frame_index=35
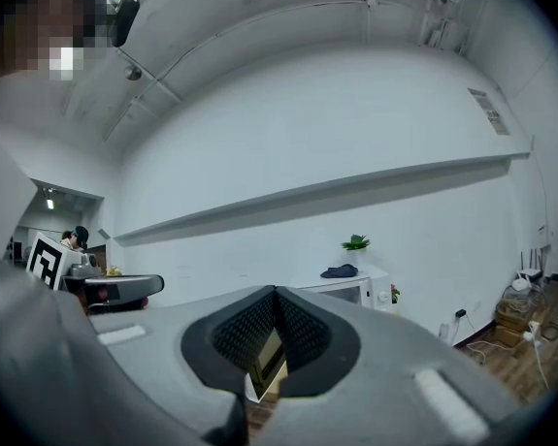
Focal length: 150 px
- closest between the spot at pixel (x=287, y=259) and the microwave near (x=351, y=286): The microwave near (x=351, y=286)
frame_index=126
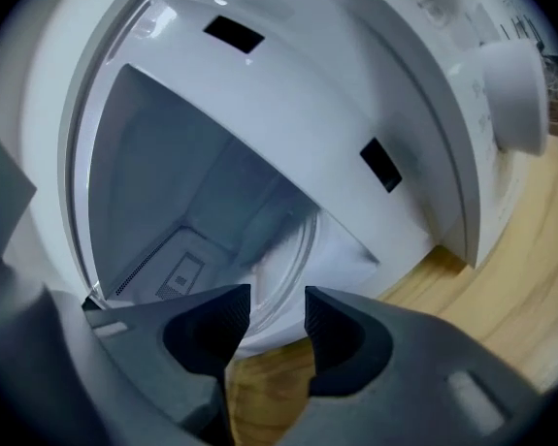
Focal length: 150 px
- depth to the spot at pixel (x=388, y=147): 4.6cm
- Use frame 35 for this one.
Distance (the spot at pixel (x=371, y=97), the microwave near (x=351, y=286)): 124.5cm
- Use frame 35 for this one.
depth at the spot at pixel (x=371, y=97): 74.8cm
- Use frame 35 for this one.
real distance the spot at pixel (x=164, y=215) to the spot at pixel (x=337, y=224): 146.7cm
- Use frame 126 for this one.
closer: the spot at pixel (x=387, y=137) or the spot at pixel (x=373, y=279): The spot at pixel (x=387, y=137)
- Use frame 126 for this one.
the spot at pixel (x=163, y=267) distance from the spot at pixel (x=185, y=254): 6.4cm
